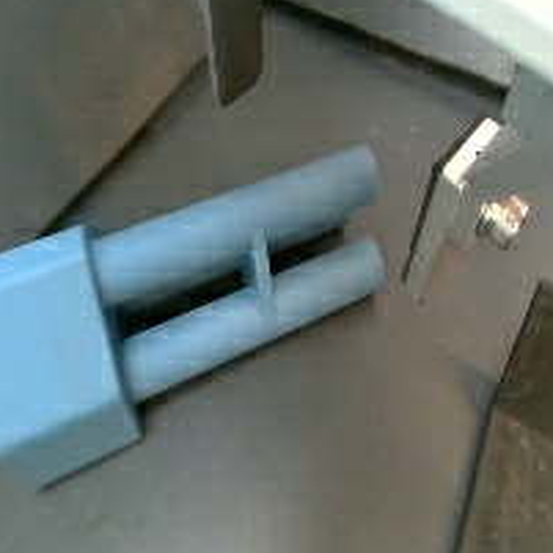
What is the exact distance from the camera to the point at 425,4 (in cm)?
25.8

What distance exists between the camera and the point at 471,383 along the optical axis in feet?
0.582

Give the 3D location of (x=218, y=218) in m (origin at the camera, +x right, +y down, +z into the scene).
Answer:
(-0.021, -0.016, 0.157)

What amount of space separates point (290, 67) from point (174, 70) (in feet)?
0.238

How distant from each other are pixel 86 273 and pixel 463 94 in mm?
228

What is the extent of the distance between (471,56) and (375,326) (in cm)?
15.1

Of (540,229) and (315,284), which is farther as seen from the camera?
(540,229)

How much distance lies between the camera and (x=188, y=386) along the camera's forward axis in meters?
0.182

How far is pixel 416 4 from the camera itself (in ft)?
0.854

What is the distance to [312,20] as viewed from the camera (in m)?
0.297

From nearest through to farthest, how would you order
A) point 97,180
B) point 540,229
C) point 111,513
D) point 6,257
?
1. point 6,257
2. point 111,513
3. point 540,229
4. point 97,180

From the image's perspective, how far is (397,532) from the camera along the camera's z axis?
155 mm

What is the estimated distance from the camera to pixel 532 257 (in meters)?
0.204

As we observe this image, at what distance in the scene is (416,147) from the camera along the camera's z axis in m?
0.239

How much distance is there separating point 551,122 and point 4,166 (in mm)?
218

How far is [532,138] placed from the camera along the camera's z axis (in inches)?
3.68

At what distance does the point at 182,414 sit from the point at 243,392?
2.5 centimetres

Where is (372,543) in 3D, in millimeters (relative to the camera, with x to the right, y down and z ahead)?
(34, 71, 154)

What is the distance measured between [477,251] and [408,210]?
0.037 metres

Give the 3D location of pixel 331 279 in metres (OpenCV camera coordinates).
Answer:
(0.023, 0.001, 0.180)

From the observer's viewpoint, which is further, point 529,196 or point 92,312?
point 529,196

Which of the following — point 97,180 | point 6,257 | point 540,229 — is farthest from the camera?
point 97,180

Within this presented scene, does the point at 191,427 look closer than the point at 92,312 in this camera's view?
No
